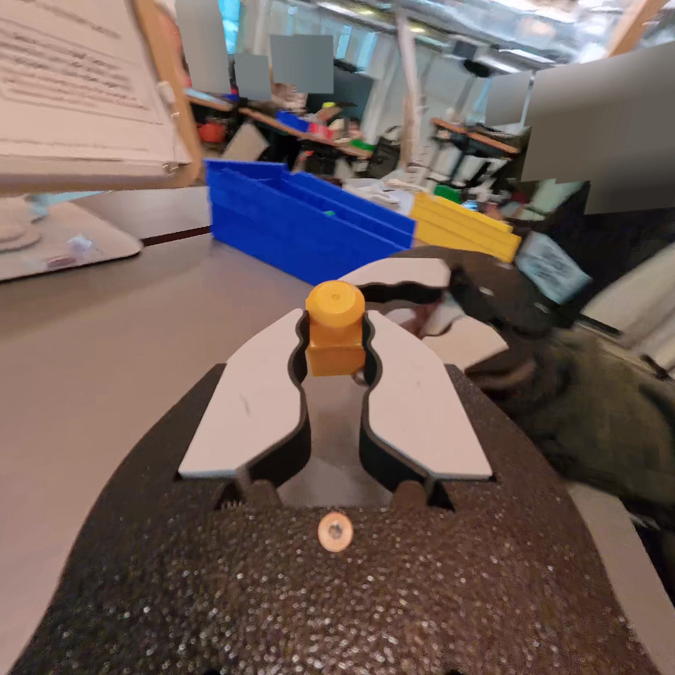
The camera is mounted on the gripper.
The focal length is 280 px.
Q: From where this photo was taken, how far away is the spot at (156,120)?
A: Approx. 28.2 centimetres
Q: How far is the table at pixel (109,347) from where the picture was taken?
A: Approx. 22.5 centimetres
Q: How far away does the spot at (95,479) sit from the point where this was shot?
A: Approx. 15.5 centimetres
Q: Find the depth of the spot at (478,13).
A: Approx. 416.4 centimetres
